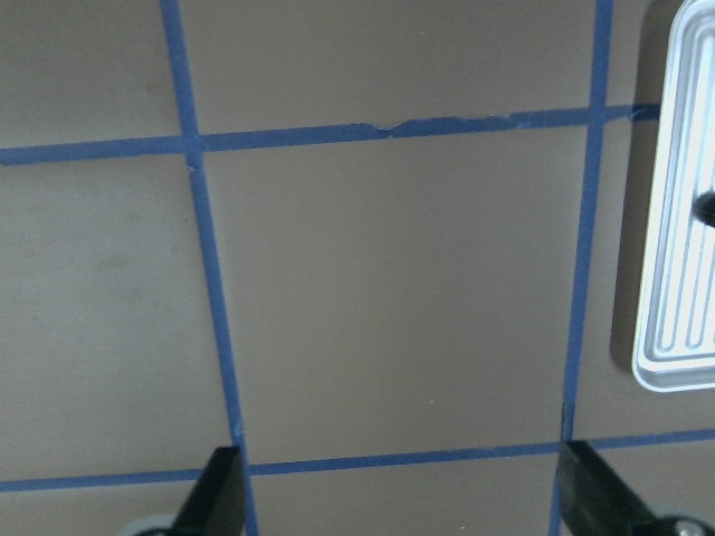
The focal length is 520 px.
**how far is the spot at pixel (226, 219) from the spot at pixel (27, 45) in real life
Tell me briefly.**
It comes to 142 mm.

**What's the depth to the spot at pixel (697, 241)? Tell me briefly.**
Its depth is about 335 mm.

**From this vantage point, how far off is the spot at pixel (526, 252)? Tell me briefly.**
I'd say 336 mm.

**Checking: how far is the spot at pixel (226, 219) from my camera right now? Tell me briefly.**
It's 323 mm away.

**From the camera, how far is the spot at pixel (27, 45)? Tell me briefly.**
The depth is 285 mm.

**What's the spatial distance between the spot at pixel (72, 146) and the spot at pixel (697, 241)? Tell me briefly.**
roughly 393 mm

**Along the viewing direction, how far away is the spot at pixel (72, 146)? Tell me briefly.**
It's 305 mm away.

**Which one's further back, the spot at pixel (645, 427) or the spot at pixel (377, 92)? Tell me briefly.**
The spot at pixel (645, 427) is deeper.

